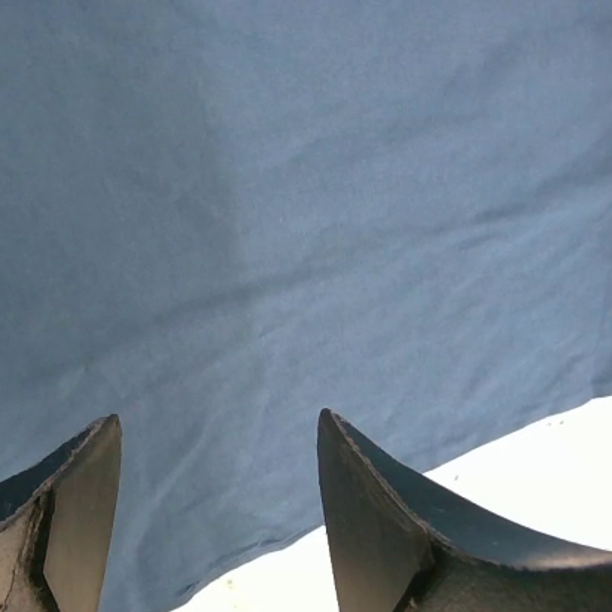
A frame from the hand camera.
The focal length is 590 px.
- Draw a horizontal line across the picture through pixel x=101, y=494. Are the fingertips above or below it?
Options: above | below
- above
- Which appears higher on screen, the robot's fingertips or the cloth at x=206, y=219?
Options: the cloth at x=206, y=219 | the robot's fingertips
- the cloth at x=206, y=219
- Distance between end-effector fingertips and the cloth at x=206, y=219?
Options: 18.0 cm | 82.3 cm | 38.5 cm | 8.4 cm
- 8.4 cm
